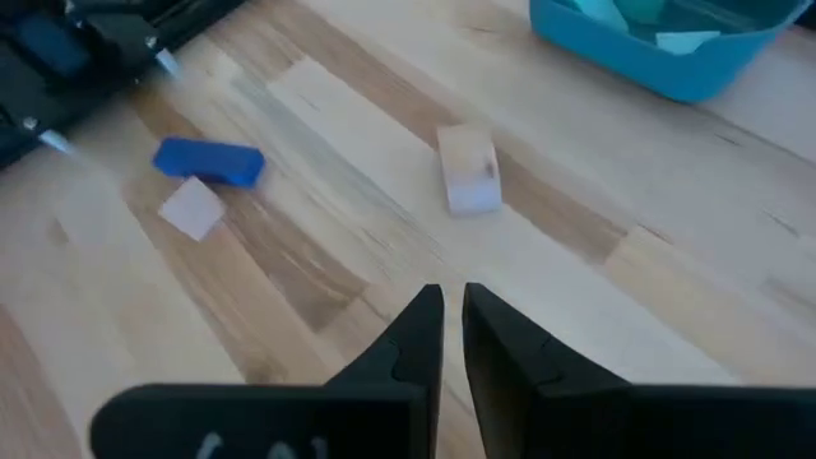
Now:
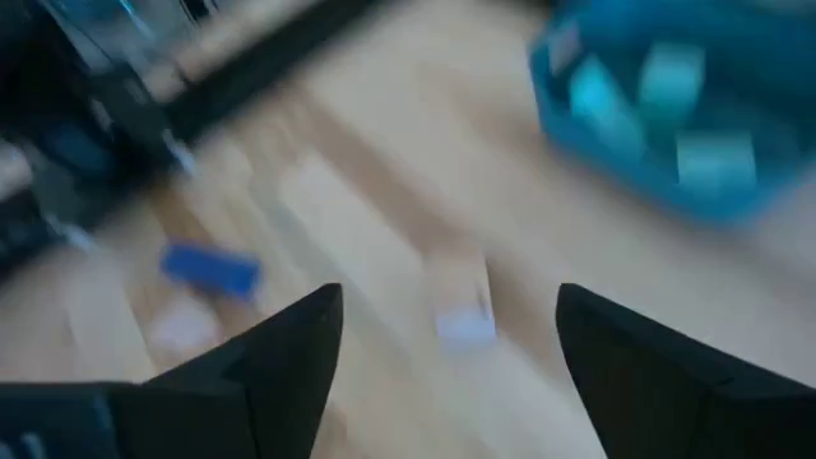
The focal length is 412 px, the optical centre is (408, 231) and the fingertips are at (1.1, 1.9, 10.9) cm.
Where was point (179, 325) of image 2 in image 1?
[185, 212]
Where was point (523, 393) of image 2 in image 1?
[530, 249]
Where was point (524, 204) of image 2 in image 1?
[520, 93]
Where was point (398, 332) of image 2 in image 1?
[407, 204]
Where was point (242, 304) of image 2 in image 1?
[247, 191]
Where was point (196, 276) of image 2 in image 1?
[194, 165]
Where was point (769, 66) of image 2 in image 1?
out of view
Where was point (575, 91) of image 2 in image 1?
out of view
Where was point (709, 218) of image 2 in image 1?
[687, 91]
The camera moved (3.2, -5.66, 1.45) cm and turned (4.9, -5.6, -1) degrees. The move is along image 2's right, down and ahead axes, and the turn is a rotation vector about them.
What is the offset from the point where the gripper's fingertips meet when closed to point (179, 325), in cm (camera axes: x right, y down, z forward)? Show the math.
Same point in image 1: (185, 212)
Lens distortion: small
Without the rotation = (185, 212) rotated by (-4.9, 5.6, 1) degrees = (235, 244)
Disparity in y = 244 − 325 = -81 px
Pixels from centre = 244 − 231 = 13 px
Depth = (focal length × move down − pixels from centre × move ahead) / disparity = (412 × (-5.66) − 13 × 1.45) / (-81) = (-2331.92 − 18.85) / (-81) = -2350.77 / (-81) = 29.0 cm
Right of the camera ≈ -16.3 cm
Down from the camera ≈ 6.7 cm
Offset = (right, down, depth) − fingertips = (-16.3, 6.7, 29.0) − (1.1, 1.9, 10.9) = (-17.4, 4.8, 18.1) cm
Is that point where the fingertips would close? no
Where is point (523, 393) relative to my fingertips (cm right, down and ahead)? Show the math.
Same point in image 1: (530, 249)
Lens distortion: small
Without the rotation = (530, 249) rotated by (-4.9, 5.6, 1) degrees = (576, 288)
Disparity in y = 288 − 393 = -105 px
Pixels from centre = 288 − 231 = 57 px
Depth = (focal length × move down − pixels from centre × move ahead) / disparity = (412 × (-5.66) − 57 × 1.45) / (-105) = (-2331.92 − 82.65) / (-105) = -2414.57 / (-105) = 23.0 cm
Right of the camera = (x − centre x) × depth / focal length = (523 − 408) × 23.0 / 412 = 6.4 cm
Down from the camera = (y − centre y) × depth / focal length = (393 − 231) × 23.0 / 412 = 9.0 cm
Offset = (right, down, depth) − fingertips = (6.4, 9.0, 23.0) − (1.1, 1.9, 10.9) = (5.3, 7.1, 12.1) cm
Is that point where the fingertips would close? no
